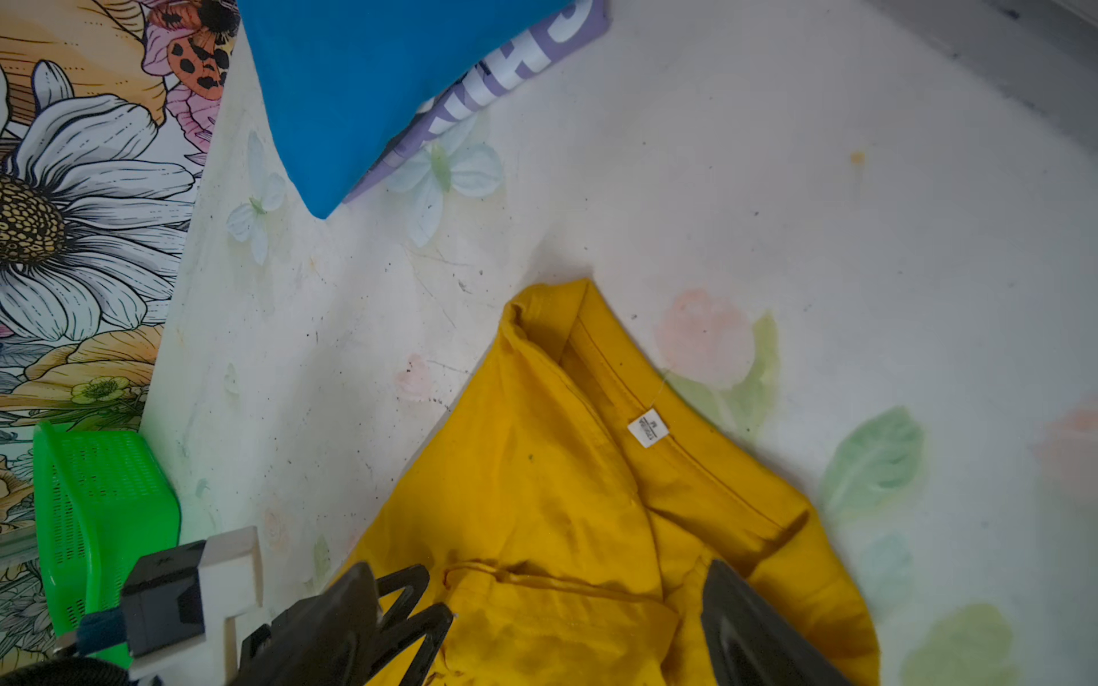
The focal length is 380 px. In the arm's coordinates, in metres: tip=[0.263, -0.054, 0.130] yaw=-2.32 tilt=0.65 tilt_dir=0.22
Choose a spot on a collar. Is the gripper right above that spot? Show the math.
Collar: pixel (684, 458)
Going straight down, the gripper lands at: (657, 444)
Error right in the image ~ 0.013 m
Error up in the image ~ -0.005 m
Image right, in the arm's axes = (cos(yaw), sin(yaw)) = (cos(-2.32), sin(-2.32)) = (-0.681, -0.732)
Image up, in the arm's axes = (-sin(yaw), cos(yaw)) = (0.732, -0.681)
Move = error right * image right + error up * image up = 0.013 * (-0.681, -0.732) + (-0.005) * (0.732, -0.681) = (-0.013, -0.006) m
New position = tip + move = (0.263, -0.054) + (-0.013, -0.006) = (0.250, -0.060) m
Distance to move = sqrt((-0.013)**2 + (-0.006)**2) = 0.014 m
Lined up (within 0.02 m)? 0.014 < 0.02, so yes
